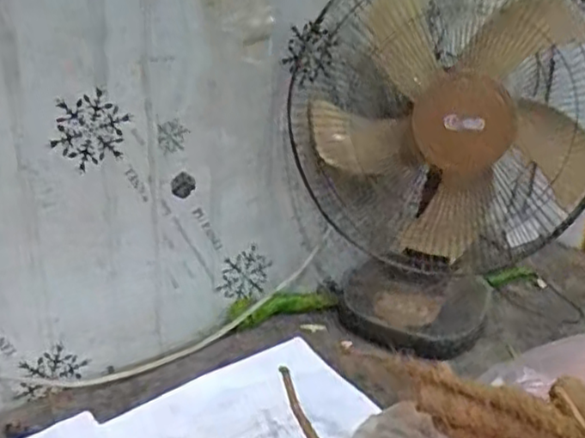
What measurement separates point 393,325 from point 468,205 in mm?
194

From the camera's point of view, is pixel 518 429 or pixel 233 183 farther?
pixel 233 183

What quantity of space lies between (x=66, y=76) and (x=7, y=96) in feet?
0.18

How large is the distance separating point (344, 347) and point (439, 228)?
0.669ft

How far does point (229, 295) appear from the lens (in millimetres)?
925

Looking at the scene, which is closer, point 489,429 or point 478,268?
point 489,429

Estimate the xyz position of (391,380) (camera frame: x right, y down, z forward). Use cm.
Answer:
(13.0, 21.2, 90.9)

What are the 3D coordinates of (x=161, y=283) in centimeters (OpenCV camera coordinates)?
(-16.3, 8.1, 85.4)

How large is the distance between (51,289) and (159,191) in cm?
16.1

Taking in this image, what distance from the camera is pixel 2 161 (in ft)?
2.17

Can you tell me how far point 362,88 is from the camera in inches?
35.17

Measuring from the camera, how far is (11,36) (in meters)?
0.57

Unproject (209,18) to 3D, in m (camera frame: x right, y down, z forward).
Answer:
(-0.087, -0.210, 0.708)

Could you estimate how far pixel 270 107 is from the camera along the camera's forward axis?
0.83m

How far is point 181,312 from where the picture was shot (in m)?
0.89

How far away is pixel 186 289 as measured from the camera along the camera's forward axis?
0.88m

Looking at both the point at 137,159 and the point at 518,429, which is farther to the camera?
the point at 137,159

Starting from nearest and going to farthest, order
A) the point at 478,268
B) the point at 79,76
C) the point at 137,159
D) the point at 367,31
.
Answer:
the point at 79,76 → the point at 137,159 → the point at 367,31 → the point at 478,268

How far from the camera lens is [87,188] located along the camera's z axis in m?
0.73

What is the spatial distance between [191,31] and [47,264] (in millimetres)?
297

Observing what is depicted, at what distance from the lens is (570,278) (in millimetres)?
1152

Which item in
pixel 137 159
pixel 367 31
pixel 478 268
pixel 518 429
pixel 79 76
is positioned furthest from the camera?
pixel 478 268

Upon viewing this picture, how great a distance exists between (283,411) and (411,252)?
26.8 centimetres
